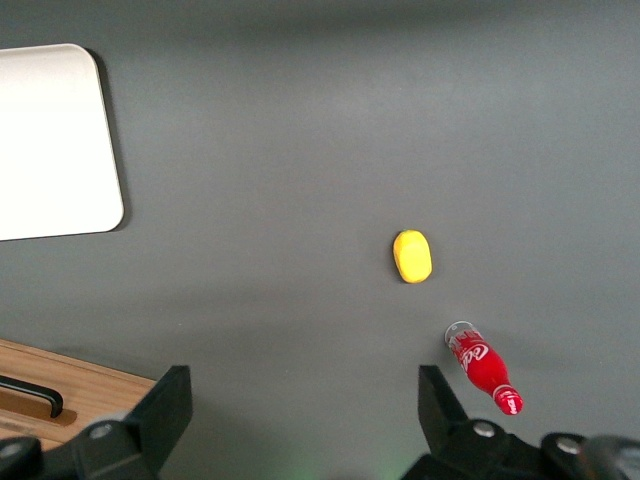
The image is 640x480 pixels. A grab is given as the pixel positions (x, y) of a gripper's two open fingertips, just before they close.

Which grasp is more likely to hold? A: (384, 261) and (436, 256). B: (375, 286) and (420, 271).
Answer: A

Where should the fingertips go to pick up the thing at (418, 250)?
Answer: [[387, 260], [432, 249]]

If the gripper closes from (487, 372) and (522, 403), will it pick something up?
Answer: Yes

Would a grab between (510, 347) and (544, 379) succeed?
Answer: No

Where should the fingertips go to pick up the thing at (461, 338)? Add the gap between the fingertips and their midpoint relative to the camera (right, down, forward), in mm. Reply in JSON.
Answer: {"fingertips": [[493, 416], [508, 366]], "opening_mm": 68, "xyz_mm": [214, 184, 465]}

